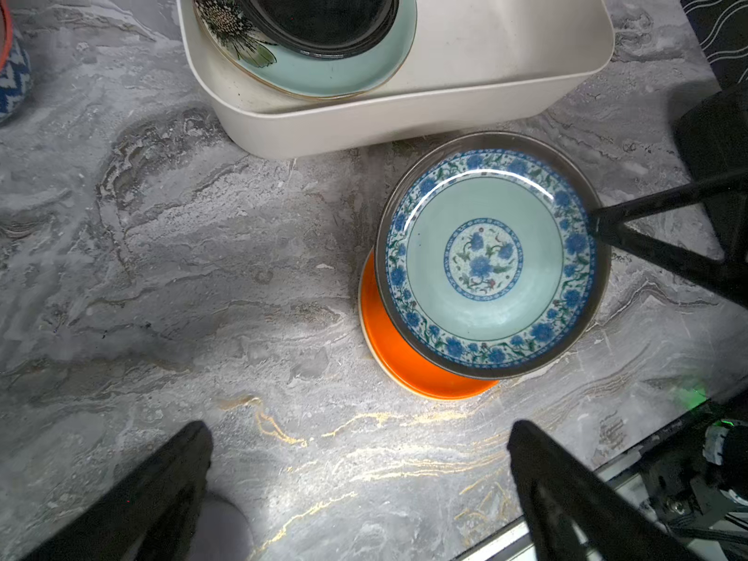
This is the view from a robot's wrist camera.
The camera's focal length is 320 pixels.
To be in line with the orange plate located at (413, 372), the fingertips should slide four centimetres to the right.
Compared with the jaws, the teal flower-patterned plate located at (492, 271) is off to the right.
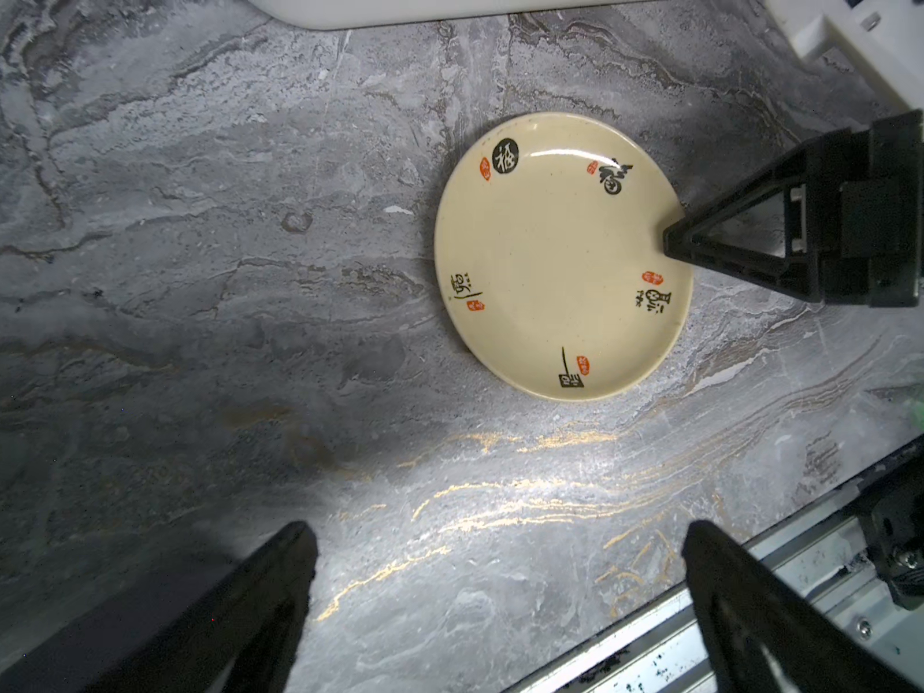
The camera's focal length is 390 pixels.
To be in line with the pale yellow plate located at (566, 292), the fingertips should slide four centimetres to the right.
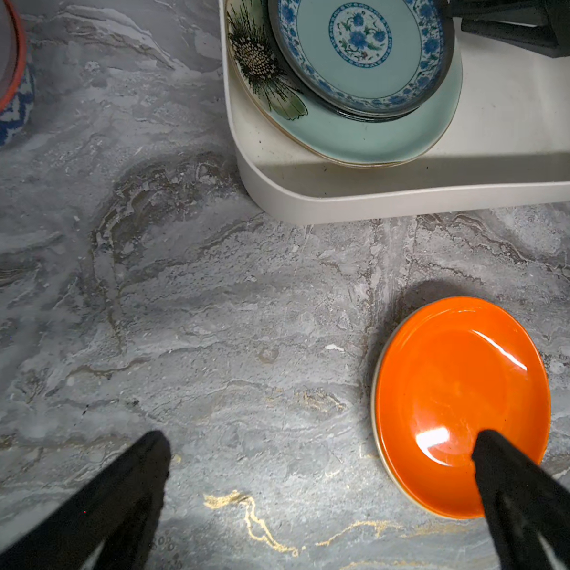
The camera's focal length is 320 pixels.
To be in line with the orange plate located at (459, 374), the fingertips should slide twelve centimetres to the right.
